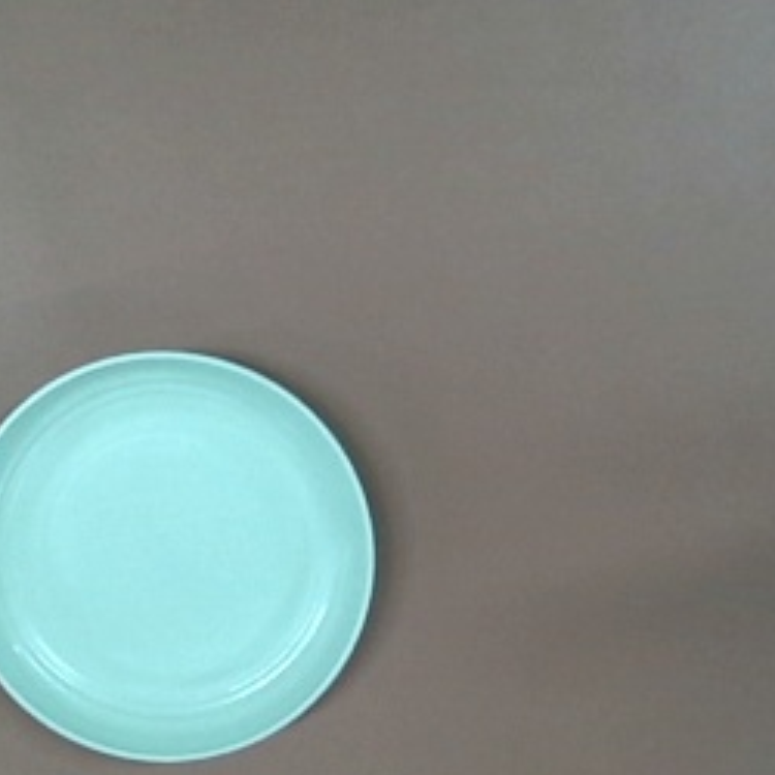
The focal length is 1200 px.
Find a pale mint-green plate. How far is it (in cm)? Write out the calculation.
Pixel: (165, 537)
Edges: (17, 409), (311, 703)
Span in the image = sqrt((311 - 17)^2 + (703 - 409)^2) = 416 px
Real span: about 19.8 cm
Depth = focal length * real span / span in the image = 1200 * 19.8 / 416 = 57.1 cm
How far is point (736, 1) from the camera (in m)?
0.551
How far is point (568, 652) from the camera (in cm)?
60.1
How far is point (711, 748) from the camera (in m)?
0.609
